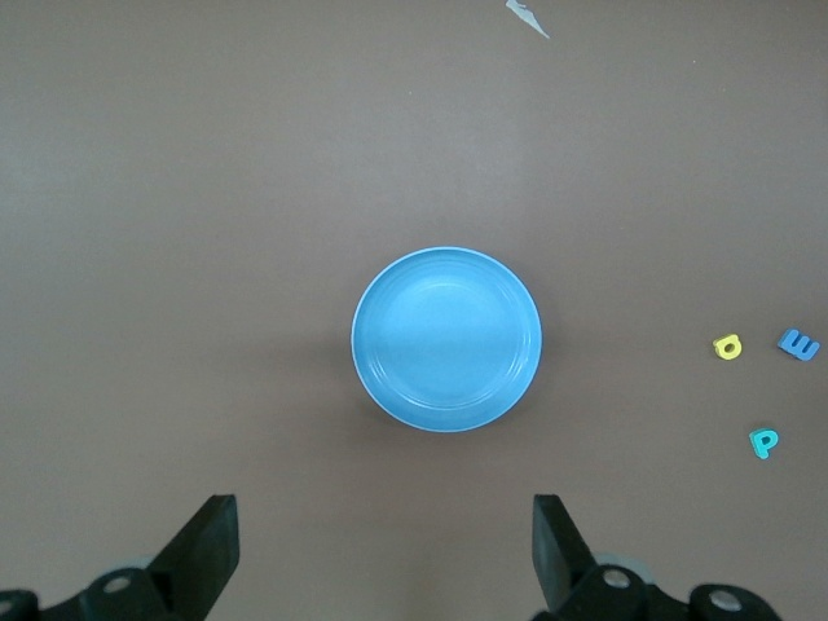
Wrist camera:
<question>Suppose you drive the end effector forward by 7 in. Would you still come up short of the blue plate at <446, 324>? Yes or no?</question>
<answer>yes</answer>
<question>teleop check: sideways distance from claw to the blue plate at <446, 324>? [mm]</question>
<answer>right: 40 mm</answer>
